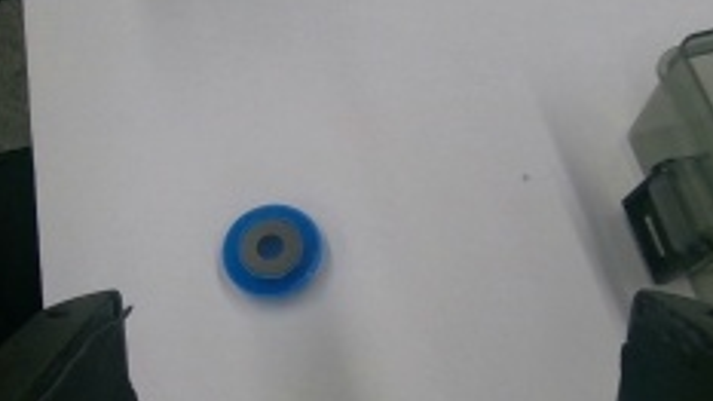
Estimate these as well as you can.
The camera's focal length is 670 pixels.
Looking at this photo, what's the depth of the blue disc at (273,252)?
7.7 in
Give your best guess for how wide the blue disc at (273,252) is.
1.1 in
